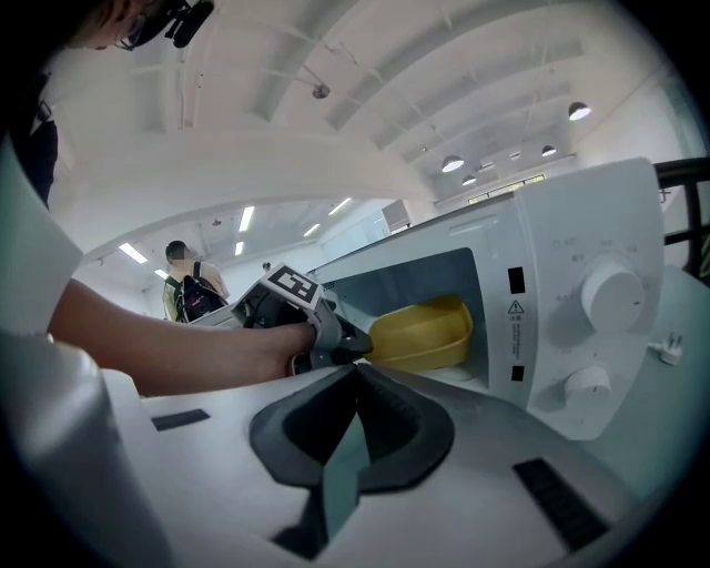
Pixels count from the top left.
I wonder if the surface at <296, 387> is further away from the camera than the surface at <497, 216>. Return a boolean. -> false
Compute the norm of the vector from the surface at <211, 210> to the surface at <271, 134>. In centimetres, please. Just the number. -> 156
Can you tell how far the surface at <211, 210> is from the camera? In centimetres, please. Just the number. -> 149
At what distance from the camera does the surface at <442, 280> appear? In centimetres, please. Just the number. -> 40
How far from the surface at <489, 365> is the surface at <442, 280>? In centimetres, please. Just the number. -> 28
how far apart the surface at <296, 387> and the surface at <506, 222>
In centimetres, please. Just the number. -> 17
